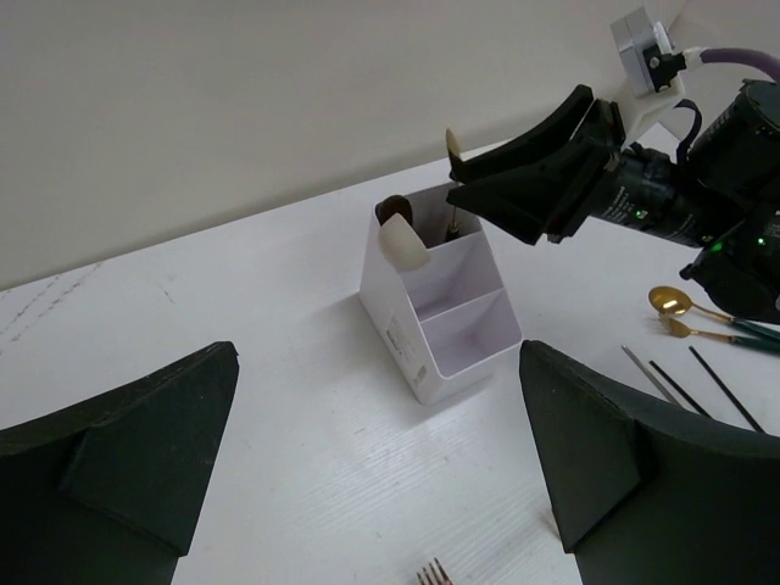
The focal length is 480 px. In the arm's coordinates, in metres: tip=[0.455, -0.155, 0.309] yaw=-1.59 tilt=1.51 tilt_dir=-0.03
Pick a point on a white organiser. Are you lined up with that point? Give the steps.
White organiser: pixel (445, 319)
Spot straight below the gripper: (326, 525)
Offset right in the picture: about 0.088 m
Offset up in the picture: about 0.157 m
Picture right, in the arm's axes = (cos(yaw), sin(yaw)) = (cos(-1.59), sin(-1.59)) = (-0.019, -1.000)
Picture up, in the arm's axes = (-sin(yaw), cos(yaw)) = (1.000, -0.019)
Move = offset right * picture right + offset up * picture up = 0.088 * (-0.019, -1.000) + 0.157 * (1.000, -0.019) = (0.155, -0.091) m
Goal = tip + move = (0.455, -0.155) + (0.155, -0.091) = (0.610, -0.246) m
Distance to move = sqrt(0.155^2 + (-0.091)^2) = 0.180 m
Lined up (within 0.02 m)? 0.180 >= 0.02, so no
